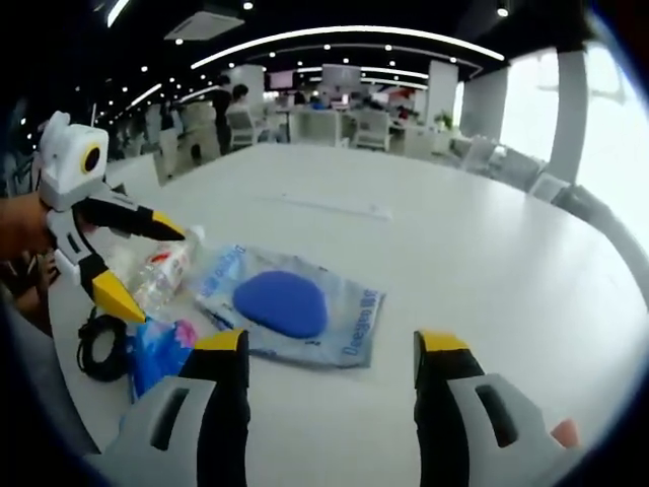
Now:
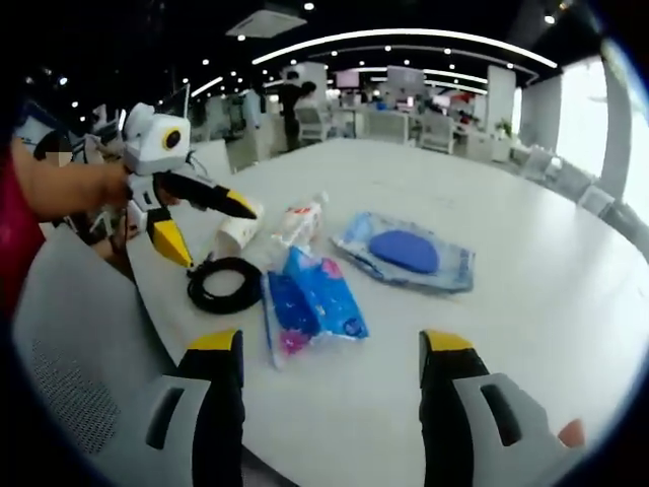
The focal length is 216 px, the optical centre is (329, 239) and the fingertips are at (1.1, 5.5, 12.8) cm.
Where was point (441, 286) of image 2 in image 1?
[323, 361]
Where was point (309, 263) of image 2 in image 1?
[161, 330]
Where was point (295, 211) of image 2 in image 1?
[152, 260]
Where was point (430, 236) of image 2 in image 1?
[321, 275]
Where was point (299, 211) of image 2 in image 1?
[156, 259]
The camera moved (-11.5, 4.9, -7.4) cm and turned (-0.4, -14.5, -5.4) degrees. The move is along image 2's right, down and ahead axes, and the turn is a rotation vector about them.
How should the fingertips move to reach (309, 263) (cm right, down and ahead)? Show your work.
Same point in image 1: (161, 330)
Lens distortion: too large to triangulate
Estimated depth ≈ 27.0 cm
Right of the camera = (x - centre x) · depth / focal length = (309 - 329) · 27.0 / 216 = -2.5 cm
Down from the camera = (y - centre y) · depth / focal length = (263 - 239) · 27.0 / 216 = 3.0 cm
Offset = (right, down, depth) - fingertips = (-2.5, 3.0, 27.0) - (1.1, 5.5, 12.8) = (-3.6, -2.5, 14.2) cm
Between the fingers? no
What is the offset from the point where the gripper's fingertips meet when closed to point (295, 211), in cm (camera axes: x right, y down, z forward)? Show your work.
Same point in image 1: (152, 260)
Lens distortion: too large to triangulate
Estimated depth ≈ 33.2 cm
Right of the camera = (x - centre x) · depth / focal length = (295 - 329) · 33.2 / 216 = -5.2 cm
Down from the camera = (y - centre y) · depth / focal length = (211 - 239) · 33.2 / 216 = -4.3 cm
Offset = (right, down, depth) - fingertips = (-5.2, -4.3, 33.2) - (1.1, 5.5, 12.8) = (-6.3, -9.8, 20.4) cm
Between the fingers? no
